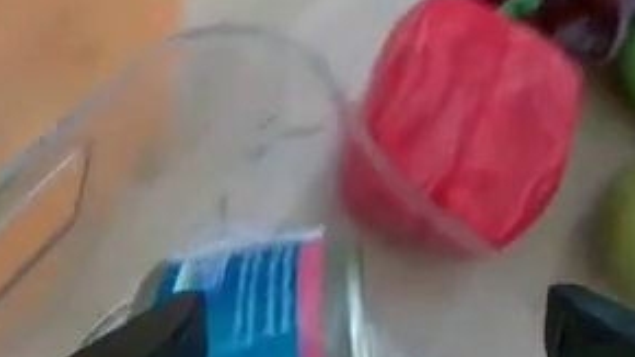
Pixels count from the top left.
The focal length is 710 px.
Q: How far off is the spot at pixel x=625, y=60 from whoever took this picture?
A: Its depth is about 10.5in.
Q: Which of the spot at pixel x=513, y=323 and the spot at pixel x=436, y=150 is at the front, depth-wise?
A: That would be the spot at pixel x=436, y=150.
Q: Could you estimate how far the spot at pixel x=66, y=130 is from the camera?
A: About 10.1in from the camera.
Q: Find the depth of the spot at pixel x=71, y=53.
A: Approximately 10.5in.
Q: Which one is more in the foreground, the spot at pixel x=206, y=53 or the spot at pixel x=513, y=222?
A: I'd say the spot at pixel x=513, y=222.
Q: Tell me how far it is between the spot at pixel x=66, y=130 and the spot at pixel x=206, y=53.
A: Roughly 2.4in in a straight line.
